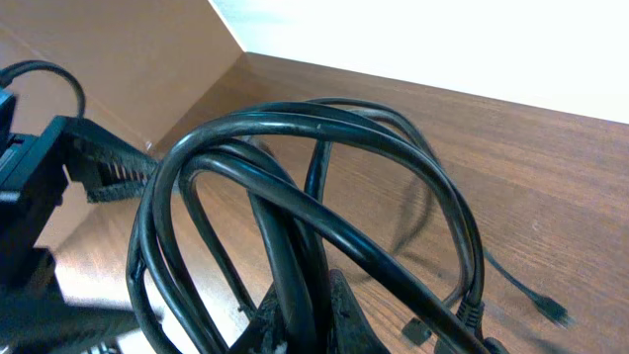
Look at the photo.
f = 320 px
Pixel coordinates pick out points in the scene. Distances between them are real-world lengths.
The direct distance between the spot at pixel (426, 66) and the spot at pixel (570, 215) works out to three hundred thirty-six millimetres.
Seen from the camera, the spot at pixel (473, 160) lies at a depth of five hundred four millimetres.
In camera coordinates, the spot at pixel (213, 305) has a depth of five hundred fifty-two millimetres.
The extra depth of the spot at pixel (61, 264) over the spot at pixel (426, 66) is two hundred six millimetres.
In this photo, of the spot at pixel (570, 215) and the spot at pixel (258, 102), the one closer to the camera is the spot at pixel (570, 215).
Along the camera's viewing axis, the spot at pixel (534, 313) is three hundred sixty-nine millimetres out.
